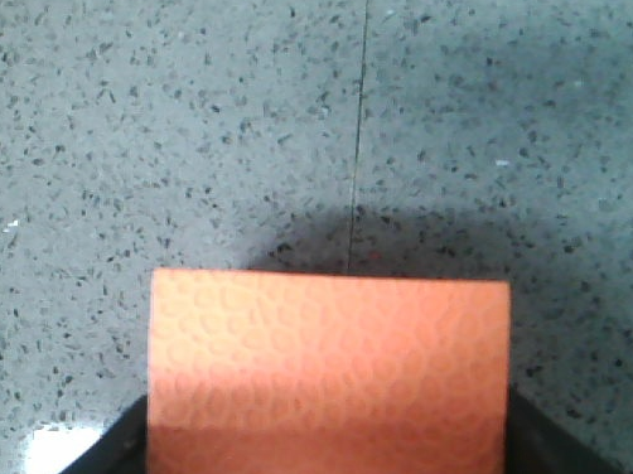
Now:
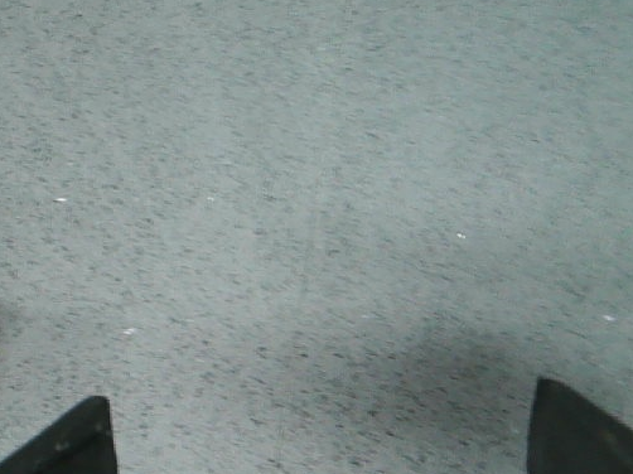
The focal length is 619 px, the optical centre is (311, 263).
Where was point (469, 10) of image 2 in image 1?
out of view
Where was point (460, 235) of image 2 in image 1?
out of view
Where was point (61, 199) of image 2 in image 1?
out of view
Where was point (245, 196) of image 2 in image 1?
out of view
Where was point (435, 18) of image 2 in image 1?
out of view
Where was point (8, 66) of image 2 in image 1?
out of view
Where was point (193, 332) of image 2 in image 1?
[136, 219]
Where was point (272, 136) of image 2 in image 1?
out of view
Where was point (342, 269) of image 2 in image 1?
[443, 56]
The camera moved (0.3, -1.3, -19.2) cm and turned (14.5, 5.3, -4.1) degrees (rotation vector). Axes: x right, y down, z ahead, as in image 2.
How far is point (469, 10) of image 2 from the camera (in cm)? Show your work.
Same point in image 1: out of view, so can't triangulate
Estimated depth ≈ 43.5 cm
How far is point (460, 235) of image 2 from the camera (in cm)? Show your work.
Same point in image 1: out of view, so can't triangulate
Estimated depth ≈ 38.2 cm
